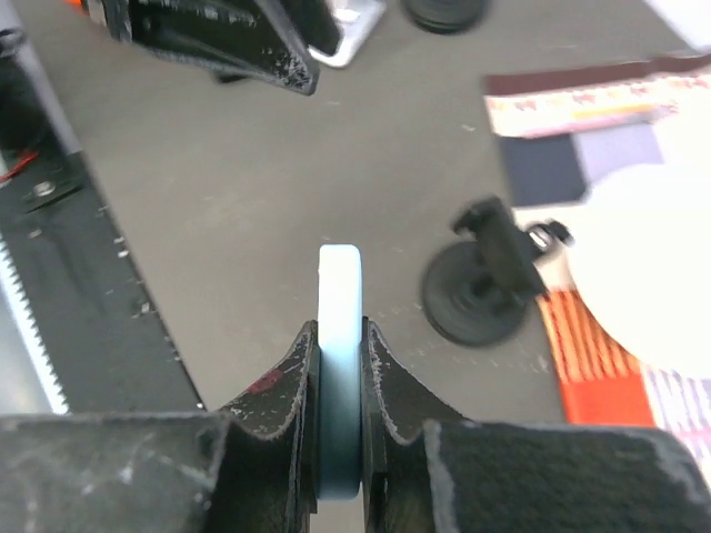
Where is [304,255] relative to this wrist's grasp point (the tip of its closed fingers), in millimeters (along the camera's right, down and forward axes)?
(-50, -35, 320)

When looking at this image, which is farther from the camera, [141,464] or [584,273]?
[584,273]

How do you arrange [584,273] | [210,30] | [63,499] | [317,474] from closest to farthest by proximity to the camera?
[63,499] → [317,474] → [210,30] → [584,273]

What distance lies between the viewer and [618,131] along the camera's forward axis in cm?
50.1

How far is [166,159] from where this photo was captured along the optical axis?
500 mm

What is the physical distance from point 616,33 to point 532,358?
1.391 feet

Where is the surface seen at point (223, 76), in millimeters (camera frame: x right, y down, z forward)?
(-158, -234, 521)

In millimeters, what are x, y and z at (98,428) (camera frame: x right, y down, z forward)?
(-20, 12, 34)

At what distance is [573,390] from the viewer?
1.379 feet

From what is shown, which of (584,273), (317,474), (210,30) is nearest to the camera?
(317,474)

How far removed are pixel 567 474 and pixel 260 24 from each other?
0.20 metres

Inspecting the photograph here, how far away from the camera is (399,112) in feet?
1.68

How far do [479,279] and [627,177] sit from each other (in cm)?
18.8

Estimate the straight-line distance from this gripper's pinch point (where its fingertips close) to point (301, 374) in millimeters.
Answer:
53

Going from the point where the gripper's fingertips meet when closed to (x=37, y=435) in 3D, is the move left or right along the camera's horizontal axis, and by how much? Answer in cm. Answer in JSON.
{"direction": "left", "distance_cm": 2.1}

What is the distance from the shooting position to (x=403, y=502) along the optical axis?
5.5 cm

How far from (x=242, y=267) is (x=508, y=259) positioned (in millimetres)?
290

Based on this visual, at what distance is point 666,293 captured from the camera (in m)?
0.43

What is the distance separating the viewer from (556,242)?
290mm

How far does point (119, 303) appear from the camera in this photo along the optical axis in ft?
1.49

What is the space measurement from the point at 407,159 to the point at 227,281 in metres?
0.24

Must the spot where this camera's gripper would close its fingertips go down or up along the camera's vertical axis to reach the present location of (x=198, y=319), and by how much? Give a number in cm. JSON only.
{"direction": "down", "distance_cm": 3.1}

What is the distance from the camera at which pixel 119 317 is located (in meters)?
0.45

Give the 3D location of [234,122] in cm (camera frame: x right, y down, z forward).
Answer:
(-14.2, -17.4, 51.1)

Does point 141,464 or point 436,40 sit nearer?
point 141,464

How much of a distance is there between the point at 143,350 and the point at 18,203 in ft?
0.74

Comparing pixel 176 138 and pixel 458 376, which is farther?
pixel 176 138
